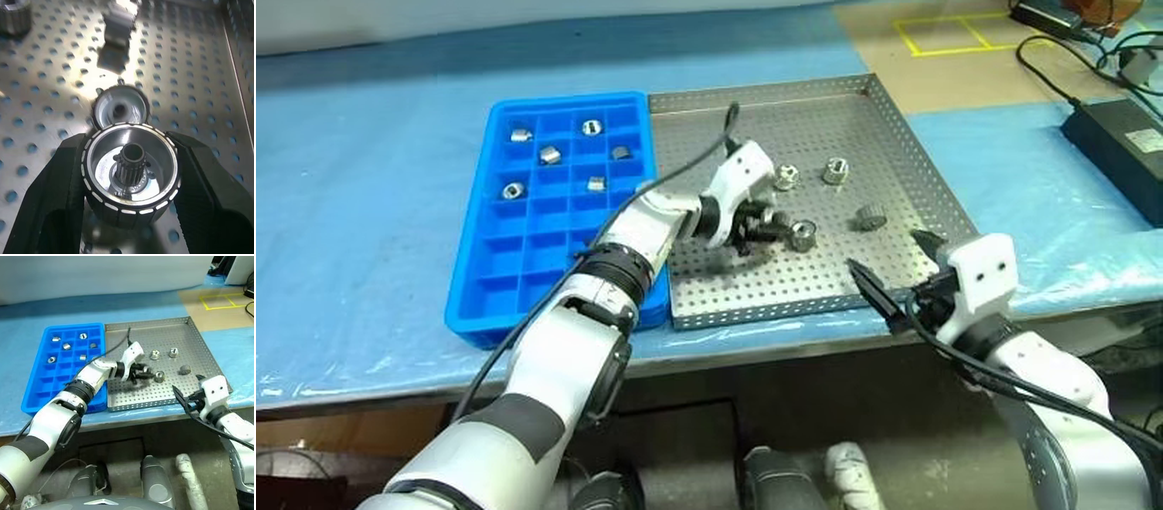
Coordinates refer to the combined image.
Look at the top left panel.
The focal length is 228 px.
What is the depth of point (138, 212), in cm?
7.5
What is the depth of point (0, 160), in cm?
13.2
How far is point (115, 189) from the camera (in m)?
0.087
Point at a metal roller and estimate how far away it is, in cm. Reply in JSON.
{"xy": [129, 173], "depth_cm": 8.3}
